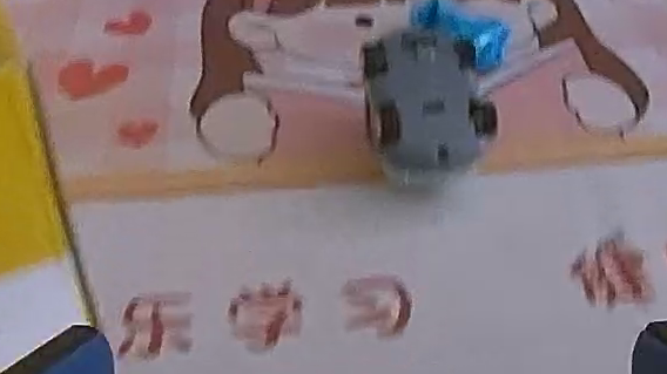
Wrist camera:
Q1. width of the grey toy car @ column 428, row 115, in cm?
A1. Close to 4.4 cm.

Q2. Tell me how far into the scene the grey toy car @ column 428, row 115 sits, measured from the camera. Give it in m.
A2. The depth is 0.314 m.

